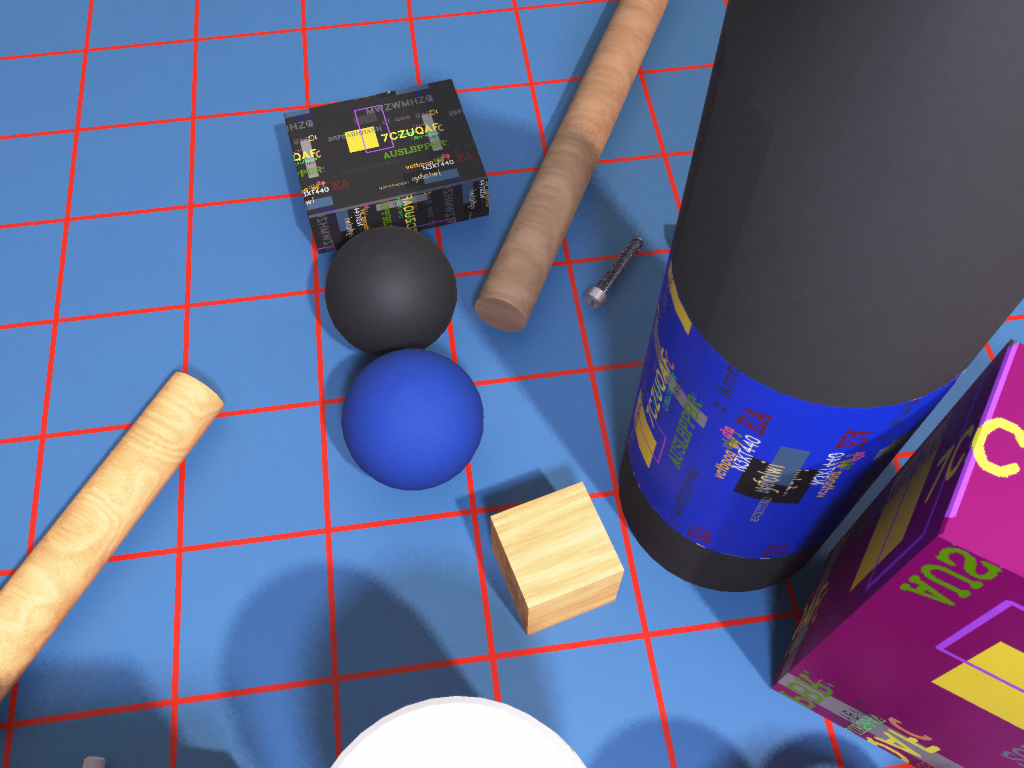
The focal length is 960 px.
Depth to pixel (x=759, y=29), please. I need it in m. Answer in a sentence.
From the lens, pixel (x=759, y=29) is about 0.188 metres away.

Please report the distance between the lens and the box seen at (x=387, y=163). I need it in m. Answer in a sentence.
The box seen at (x=387, y=163) has a depth from the camera of 0.451 metres.

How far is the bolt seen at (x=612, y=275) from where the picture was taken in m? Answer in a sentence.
The camera sees the bolt seen at (x=612, y=275) at a depth of 0.445 metres.

